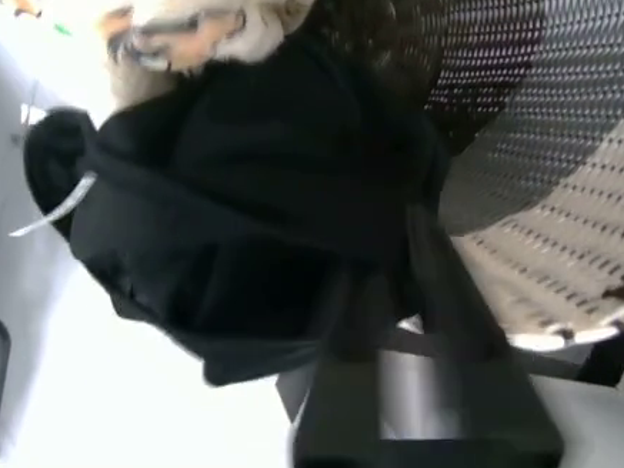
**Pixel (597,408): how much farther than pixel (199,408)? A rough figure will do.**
Around 111 mm.

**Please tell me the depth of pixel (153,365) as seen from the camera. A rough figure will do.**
Around 674 mm.

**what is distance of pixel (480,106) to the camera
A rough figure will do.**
Around 550 mm.

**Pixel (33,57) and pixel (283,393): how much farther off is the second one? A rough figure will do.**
Around 241 mm.

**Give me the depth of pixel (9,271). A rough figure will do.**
Around 564 mm.

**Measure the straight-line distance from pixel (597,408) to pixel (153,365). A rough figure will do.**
Around 809 mm.

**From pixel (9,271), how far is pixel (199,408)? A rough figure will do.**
Around 330 mm.

